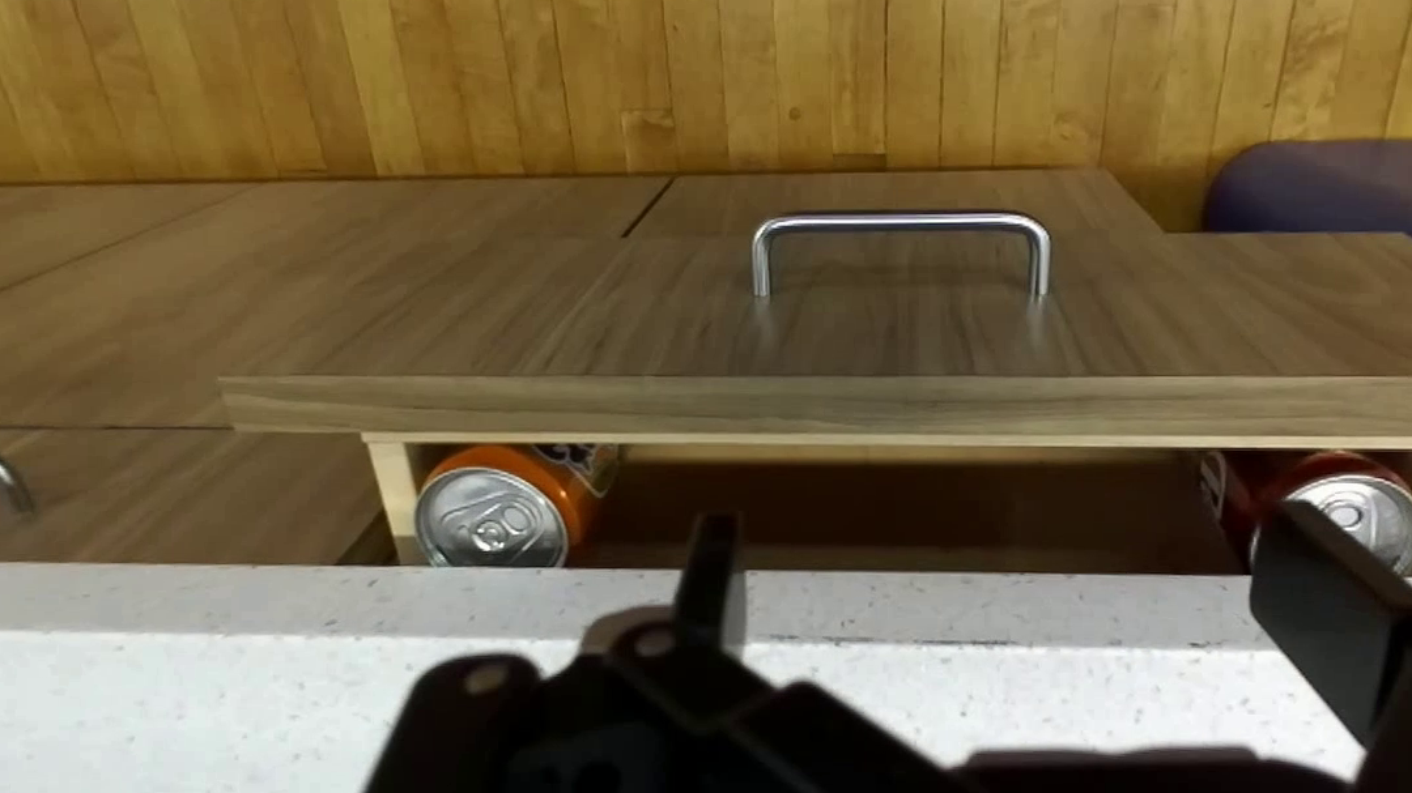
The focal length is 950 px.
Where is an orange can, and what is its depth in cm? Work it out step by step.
Position in the image: (513, 495)
Endpoints: (417, 505), (599, 505)
Span in pixels = 599 − 417 = 182 px
Real span ≈ 6.1 cm
Distance = focal length × real span ÷ span in pixels = 950 × 6.1 ÷ 182 = 31.8 cm
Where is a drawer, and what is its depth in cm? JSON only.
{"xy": [152, 495], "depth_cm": 42.7}
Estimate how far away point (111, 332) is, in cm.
61.4
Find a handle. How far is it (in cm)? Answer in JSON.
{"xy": [931, 221], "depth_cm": 33.9}
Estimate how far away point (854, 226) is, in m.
0.342
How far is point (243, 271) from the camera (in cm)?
73.3
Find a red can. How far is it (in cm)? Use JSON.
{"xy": [1343, 482], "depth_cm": 30.4}
